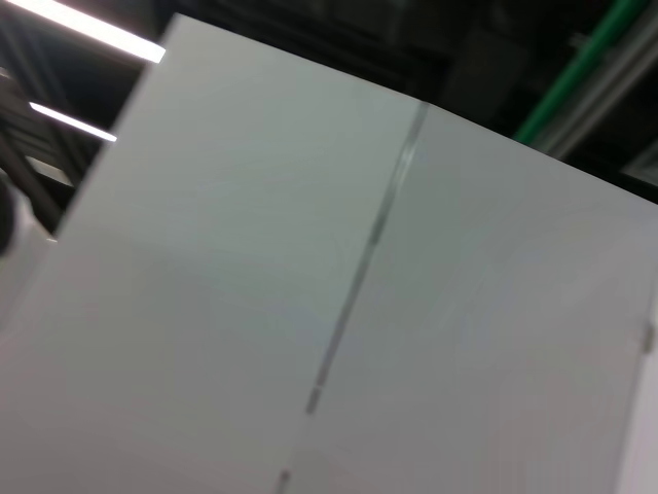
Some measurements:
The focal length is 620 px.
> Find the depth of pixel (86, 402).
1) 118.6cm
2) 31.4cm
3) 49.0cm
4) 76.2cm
4
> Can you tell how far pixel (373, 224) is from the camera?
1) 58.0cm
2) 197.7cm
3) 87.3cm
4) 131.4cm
3
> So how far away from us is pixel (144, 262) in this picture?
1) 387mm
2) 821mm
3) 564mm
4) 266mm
2
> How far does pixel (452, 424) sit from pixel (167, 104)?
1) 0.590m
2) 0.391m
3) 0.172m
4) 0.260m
1
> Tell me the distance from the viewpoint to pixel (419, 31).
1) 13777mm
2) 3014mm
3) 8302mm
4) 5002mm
2
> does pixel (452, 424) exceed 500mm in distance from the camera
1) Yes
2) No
1
